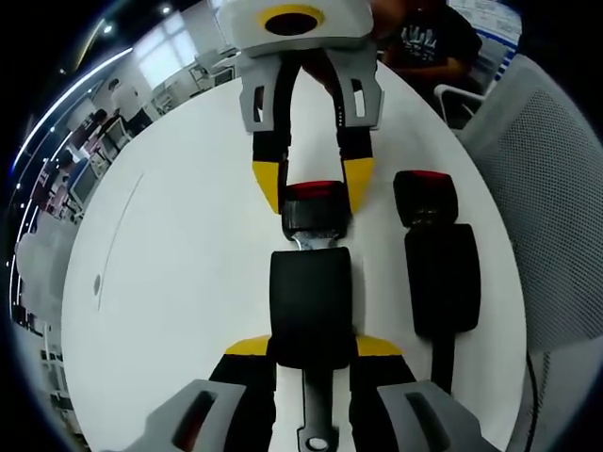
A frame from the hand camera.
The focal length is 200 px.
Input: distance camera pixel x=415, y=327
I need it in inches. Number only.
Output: 4.2
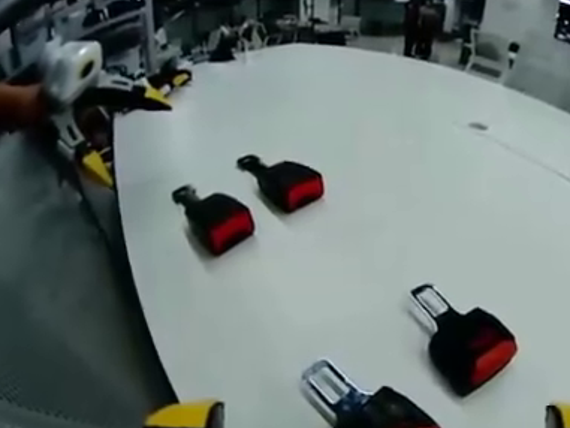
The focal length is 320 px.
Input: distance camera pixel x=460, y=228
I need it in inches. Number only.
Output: 11.2
